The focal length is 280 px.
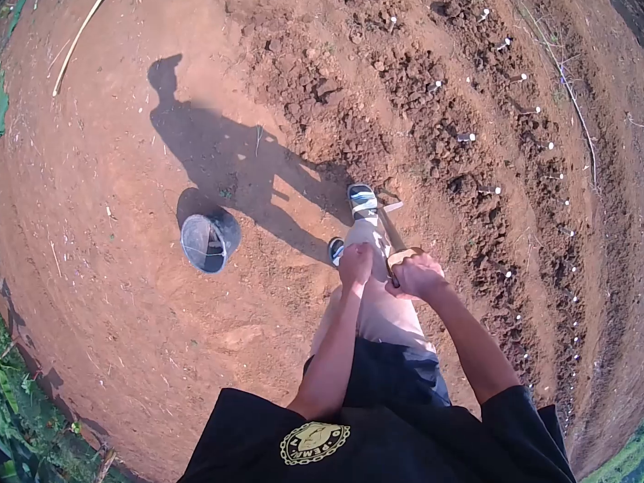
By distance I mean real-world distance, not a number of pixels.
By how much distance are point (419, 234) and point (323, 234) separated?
46.4 centimetres

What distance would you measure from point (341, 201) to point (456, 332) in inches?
37.73

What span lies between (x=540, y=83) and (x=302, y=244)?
60.57 inches

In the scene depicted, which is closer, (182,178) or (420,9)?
(420,9)

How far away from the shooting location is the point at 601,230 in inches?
48.40

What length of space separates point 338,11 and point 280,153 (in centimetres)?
74.4

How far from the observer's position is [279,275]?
4.881 ft

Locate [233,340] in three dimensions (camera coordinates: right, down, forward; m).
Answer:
(-0.607, 0.657, 1.737)

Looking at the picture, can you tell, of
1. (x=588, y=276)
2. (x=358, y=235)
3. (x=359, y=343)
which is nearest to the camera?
(x=359, y=343)

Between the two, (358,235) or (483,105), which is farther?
(483,105)

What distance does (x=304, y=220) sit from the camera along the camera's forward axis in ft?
4.35

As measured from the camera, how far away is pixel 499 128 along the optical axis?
1.09 metres

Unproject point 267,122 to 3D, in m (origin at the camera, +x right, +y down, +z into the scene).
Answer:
(-0.267, -0.549, 1.214)

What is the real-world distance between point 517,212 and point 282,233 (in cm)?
119.3

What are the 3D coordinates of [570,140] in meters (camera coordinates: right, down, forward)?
(1.477, -0.617, 1.115)

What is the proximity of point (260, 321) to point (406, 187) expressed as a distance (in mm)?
1214

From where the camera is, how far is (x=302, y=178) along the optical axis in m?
1.29

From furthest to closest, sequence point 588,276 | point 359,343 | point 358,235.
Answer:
point 588,276
point 358,235
point 359,343

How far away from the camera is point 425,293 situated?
1.657 feet

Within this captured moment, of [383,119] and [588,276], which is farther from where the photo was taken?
[588,276]

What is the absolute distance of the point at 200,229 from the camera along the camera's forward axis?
1.50 metres

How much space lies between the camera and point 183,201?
5.045ft

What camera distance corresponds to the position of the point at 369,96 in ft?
3.69
